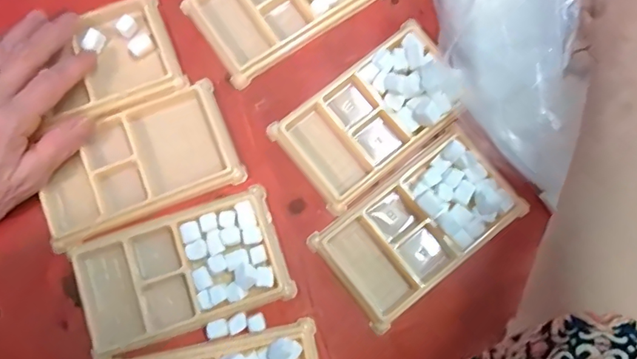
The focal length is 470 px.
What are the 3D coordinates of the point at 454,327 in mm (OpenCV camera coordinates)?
(92, 100, 317)

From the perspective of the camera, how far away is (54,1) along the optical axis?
347mm

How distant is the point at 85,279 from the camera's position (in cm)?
31.1

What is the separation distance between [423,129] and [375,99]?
0.040 m

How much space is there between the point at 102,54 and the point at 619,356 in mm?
356

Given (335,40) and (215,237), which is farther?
(335,40)

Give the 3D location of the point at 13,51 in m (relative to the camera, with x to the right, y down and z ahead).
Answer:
(-0.202, -0.084, 0.302)

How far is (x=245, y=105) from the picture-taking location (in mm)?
341

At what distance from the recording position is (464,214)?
0.323 meters

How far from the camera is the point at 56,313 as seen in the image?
12.27 inches

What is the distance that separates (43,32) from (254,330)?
9.65 inches

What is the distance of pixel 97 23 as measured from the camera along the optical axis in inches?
13.12

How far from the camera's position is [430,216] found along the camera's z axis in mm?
318

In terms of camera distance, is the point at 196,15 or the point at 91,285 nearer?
the point at 91,285

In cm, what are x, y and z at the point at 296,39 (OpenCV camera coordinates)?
(-1.6, -10.3, 34.2)

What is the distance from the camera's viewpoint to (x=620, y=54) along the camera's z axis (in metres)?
0.277

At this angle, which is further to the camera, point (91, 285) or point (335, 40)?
point (335, 40)

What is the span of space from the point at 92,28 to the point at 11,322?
0.211 m

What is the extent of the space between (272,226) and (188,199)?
0.200 feet

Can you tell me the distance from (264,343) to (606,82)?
0.259 metres

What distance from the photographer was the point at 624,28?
0.284 metres
